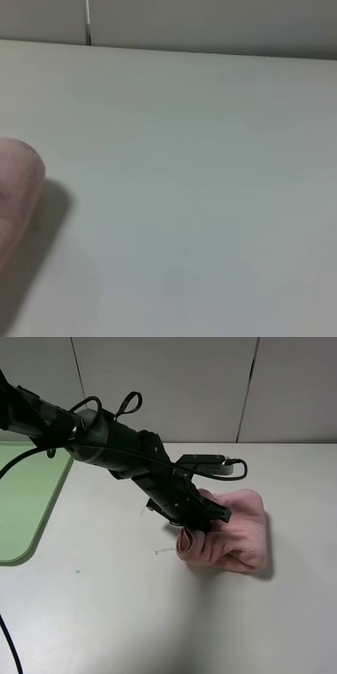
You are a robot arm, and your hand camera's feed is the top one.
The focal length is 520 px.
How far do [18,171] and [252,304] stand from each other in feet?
0.750

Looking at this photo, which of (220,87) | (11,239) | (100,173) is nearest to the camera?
(11,239)

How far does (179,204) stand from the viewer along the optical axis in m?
0.502

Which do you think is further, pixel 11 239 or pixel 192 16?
pixel 192 16

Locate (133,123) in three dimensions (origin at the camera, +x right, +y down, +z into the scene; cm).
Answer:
(-4.0, -5.1, 59.4)

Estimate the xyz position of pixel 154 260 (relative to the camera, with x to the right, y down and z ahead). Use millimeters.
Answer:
(-12, 80, 452)

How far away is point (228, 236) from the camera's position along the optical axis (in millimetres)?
479

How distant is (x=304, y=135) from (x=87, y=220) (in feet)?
0.891

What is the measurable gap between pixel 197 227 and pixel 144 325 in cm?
11.1

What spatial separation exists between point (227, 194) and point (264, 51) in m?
0.341

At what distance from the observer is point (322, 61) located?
2.393ft

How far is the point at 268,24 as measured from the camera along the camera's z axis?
75.4 centimetres

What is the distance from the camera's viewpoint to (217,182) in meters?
0.529

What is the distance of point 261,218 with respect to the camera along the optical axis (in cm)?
49.8

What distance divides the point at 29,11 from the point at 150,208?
0.404 m

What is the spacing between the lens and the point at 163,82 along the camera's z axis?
66.8 centimetres

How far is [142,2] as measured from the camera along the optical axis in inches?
28.86

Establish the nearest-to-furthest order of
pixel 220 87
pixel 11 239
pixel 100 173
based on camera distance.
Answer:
pixel 11 239
pixel 100 173
pixel 220 87

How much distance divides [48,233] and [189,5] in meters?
0.415

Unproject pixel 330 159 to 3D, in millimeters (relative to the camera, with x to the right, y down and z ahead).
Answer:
(175, -10, 572)

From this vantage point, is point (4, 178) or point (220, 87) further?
point (220, 87)

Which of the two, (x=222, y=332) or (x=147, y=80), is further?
(x=147, y=80)

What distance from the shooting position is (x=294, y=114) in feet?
2.067
